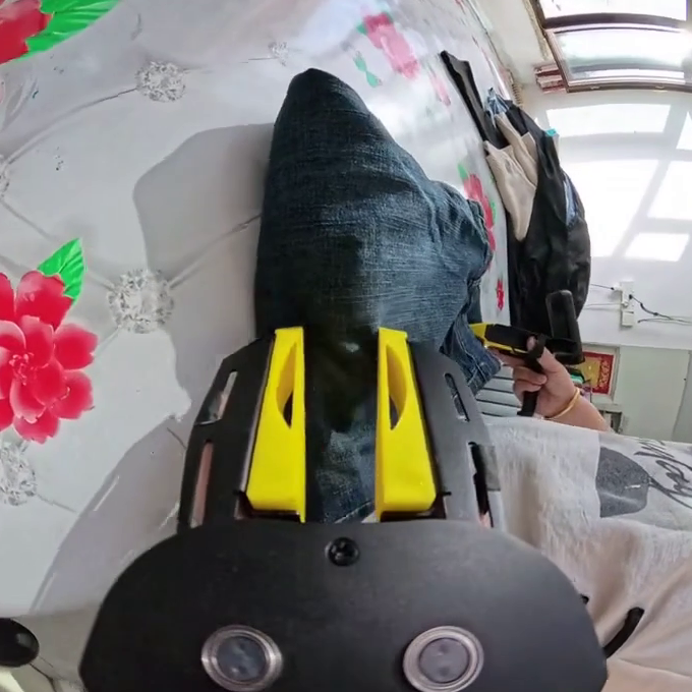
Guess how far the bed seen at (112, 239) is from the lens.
10.9 centimeters
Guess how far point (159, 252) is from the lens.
12.7 centimeters
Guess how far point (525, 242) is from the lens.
80.1 centimeters
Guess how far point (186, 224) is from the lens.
13.7 centimeters
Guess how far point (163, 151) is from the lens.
11.9 centimeters
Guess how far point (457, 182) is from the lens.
45.5 centimeters
